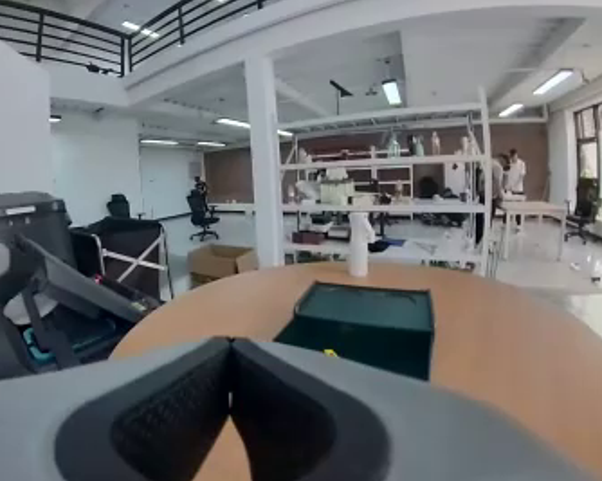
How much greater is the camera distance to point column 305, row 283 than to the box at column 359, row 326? 36.0cm
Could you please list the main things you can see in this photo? I can see a round wooden table, a dark green box, a white bottle, white shelves, office chairs, a cardboard box, a white pillar and some people in the background.
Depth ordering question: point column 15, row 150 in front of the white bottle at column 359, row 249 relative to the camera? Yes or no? no
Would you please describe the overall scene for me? This is a bright, open indoor workspace with white walls, ceiling lights and a railed upper level. A round wooden table stands in front of the gripper, with white shelving full of assorted items behind it. Office chairs and desks are spread around the room, and people are standing near a table in the background on the right.
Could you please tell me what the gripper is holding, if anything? Nothing that I can see.
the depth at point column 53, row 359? 45.7cm
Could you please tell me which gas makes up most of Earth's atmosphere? Nitrogen makes up most of Earth's atmosphere, at about 78 percent.
